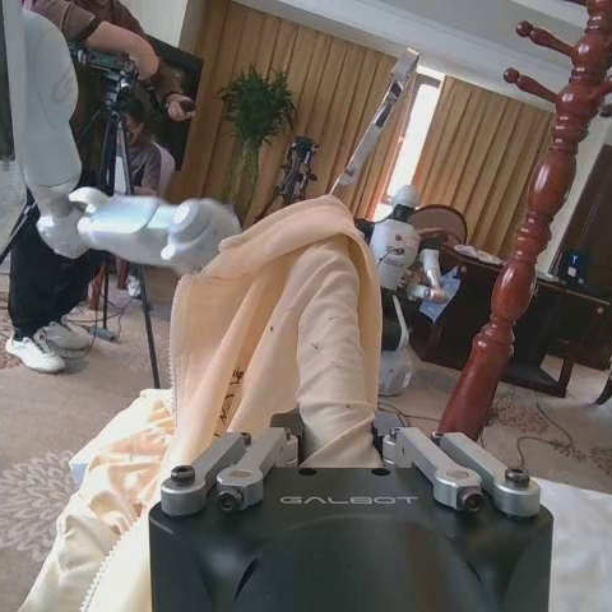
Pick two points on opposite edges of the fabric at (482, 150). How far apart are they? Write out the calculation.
Physical span ~ 119.1 cm
Edge pixels: (462, 213), (501, 96)
Span in the image = sqrt((501 - 462)**2 + (213 - 96)**2) = 123 px
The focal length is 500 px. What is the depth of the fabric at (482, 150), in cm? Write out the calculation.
Distance from the camera = focal length * physical span / span in the image = 500 * 119.1 / 123 = 484.1 cm
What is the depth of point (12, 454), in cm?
151.7
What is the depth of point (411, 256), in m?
2.876
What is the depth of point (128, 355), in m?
2.366
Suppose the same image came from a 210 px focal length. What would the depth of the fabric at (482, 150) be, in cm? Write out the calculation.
Distance from the camera = focal length * physical span / span in the image = 210 * 119.1 / 123 = 203.3 cm
